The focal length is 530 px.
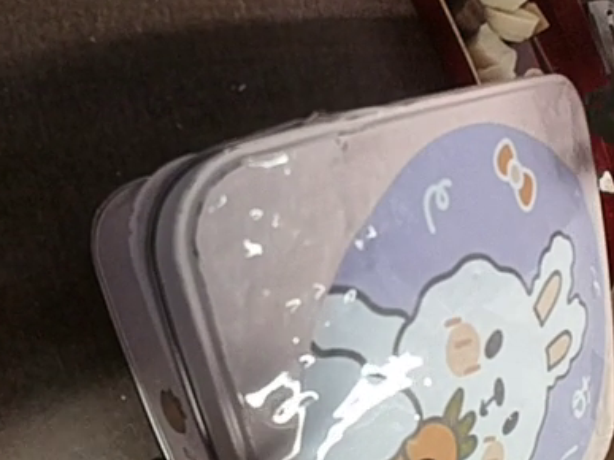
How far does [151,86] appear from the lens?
0.164 meters

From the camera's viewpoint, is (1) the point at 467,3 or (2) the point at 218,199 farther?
(1) the point at 467,3

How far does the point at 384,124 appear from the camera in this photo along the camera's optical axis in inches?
4.95

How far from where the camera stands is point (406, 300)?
0.417 feet

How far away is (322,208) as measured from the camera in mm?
114

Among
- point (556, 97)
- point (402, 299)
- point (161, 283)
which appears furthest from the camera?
point (556, 97)

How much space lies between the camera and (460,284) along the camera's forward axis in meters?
0.140

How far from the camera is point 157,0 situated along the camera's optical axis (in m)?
0.166

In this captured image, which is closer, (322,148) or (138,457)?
(322,148)

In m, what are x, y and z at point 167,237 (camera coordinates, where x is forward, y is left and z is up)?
(0.096, 0.026, -0.001)

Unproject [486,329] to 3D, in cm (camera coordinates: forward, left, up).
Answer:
(14.6, -5.2, -2.9)

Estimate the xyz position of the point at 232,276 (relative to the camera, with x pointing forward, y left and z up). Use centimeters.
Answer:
(10.1, 1.4, -0.9)

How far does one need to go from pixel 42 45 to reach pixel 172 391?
11.1cm

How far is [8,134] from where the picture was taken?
137 mm

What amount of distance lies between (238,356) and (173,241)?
0.026m

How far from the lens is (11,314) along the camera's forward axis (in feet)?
0.442

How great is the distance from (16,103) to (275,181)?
90 millimetres

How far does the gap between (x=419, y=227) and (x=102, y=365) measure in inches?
3.94

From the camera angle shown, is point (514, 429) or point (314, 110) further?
point (314, 110)

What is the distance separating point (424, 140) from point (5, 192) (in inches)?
4.61

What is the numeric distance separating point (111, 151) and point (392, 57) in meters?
0.133

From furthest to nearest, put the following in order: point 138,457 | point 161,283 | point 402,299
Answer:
point 138,457 → point 402,299 → point 161,283

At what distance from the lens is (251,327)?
103 millimetres
